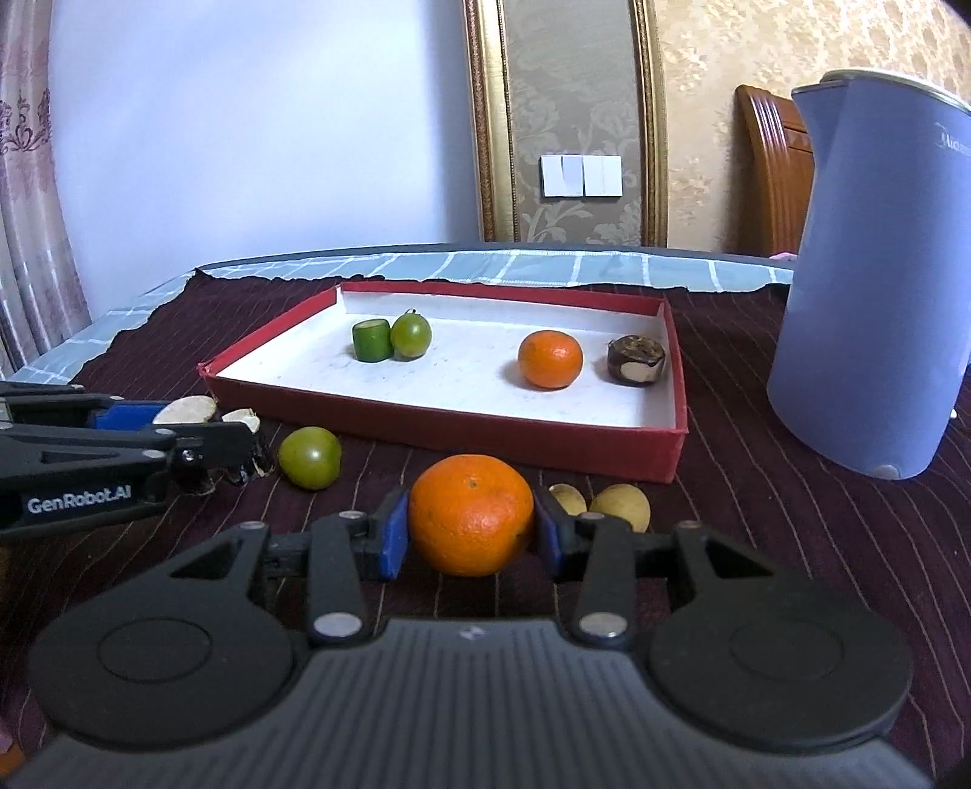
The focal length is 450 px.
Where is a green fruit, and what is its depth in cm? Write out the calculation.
Position in the image: (308, 456)
Edges: (306, 489), (311, 426)
Apparent span = √((311 - 306)² + (489 - 426)²) = 63 px
Physical span ≈ 3.3 cm
Distance from the camera = focal length · physical span / apparent span = 450 · 3.3 / 63 = 23.6 cm
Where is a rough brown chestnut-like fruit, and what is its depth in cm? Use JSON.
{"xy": [635, 360], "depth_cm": 28.3}
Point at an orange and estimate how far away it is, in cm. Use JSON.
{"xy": [470, 508], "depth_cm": 12.0}
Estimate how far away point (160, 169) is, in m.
0.899
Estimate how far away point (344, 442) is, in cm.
26.4
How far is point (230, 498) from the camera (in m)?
0.226
